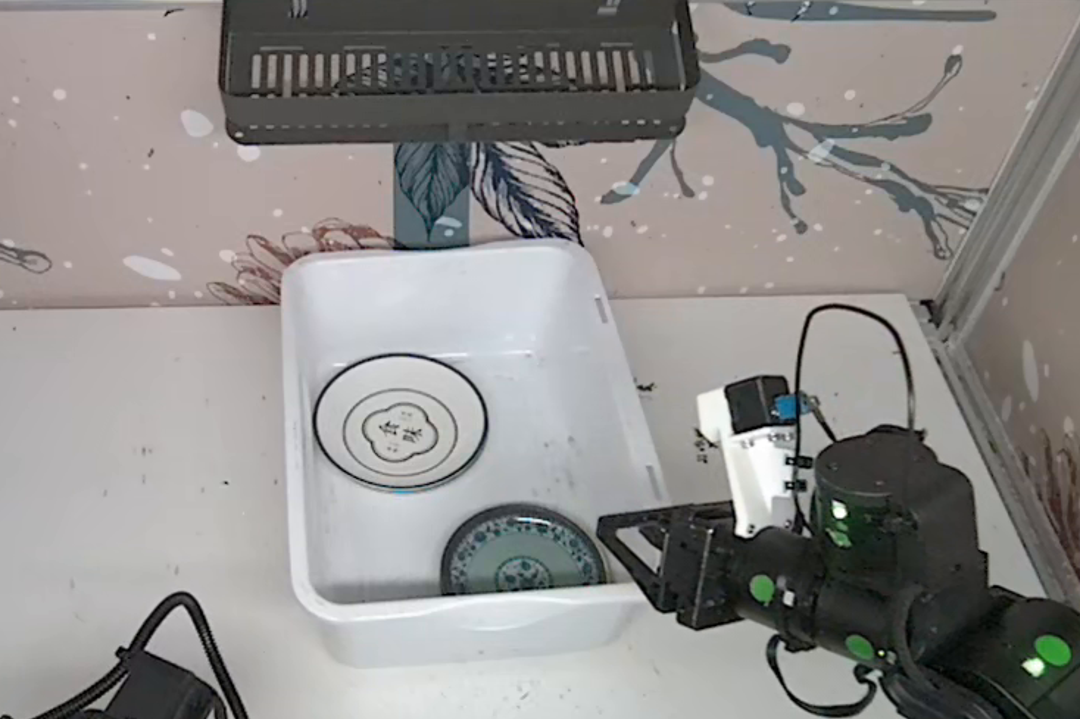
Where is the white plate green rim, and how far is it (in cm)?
(387, 421), 111.1 cm
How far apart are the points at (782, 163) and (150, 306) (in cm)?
72.5
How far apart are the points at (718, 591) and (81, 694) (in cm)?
40.4
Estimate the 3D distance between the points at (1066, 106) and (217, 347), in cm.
90.2
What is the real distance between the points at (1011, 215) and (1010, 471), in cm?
27.5
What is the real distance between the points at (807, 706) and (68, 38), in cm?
86.4
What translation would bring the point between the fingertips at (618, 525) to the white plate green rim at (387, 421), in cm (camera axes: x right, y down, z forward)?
-15.4, -6.5, 39.9
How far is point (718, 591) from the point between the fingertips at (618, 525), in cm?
10.3
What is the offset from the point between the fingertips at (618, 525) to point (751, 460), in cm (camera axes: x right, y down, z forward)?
6.1, -4.7, -8.1
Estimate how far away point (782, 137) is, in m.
1.105
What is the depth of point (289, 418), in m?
0.956
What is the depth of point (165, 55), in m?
1.018
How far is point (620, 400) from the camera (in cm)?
96.4
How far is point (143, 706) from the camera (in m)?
0.694
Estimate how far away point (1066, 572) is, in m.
1.065
